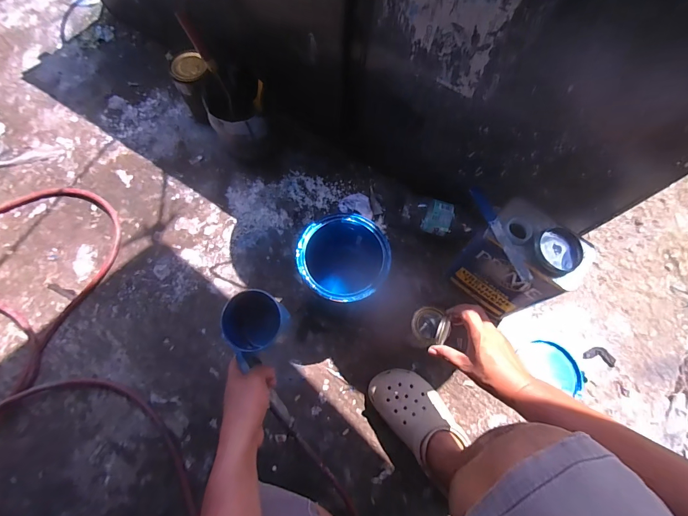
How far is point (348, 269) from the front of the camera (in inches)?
31.67

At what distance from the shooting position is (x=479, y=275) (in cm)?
69.9

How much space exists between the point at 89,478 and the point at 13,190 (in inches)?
27.93

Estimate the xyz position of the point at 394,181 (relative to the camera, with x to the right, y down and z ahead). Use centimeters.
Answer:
(13.0, -19.8, 89.1)

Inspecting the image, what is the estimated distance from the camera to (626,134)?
0.475 metres

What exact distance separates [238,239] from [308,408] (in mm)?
418

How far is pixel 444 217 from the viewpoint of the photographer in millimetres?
779

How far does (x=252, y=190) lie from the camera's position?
879mm

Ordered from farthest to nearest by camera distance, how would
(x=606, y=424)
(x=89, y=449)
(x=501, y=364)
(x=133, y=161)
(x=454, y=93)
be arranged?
1. (x=133, y=161)
2. (x=89, y=449)
3. (x=454, y=93)
4. (x=501, y=364)
5. (x=606, y=424)

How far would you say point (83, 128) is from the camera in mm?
914

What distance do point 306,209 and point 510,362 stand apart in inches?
22.65

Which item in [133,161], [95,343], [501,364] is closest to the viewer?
[501,364]

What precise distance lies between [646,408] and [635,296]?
0.826 ft

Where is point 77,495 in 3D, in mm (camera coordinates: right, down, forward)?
(-532, 473, 687)

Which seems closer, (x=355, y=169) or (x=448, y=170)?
(x=448, y=170)

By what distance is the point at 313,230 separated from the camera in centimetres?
62.4

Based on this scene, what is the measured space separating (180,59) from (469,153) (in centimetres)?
70.2

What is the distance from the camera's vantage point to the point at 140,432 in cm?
69.6

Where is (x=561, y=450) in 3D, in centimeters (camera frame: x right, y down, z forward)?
(16.8, 14.9, 26.7)

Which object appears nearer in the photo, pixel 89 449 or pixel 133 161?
pixel 89 449

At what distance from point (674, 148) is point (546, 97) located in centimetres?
17.4

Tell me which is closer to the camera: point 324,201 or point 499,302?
point 499,302

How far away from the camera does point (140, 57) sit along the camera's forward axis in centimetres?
100.3
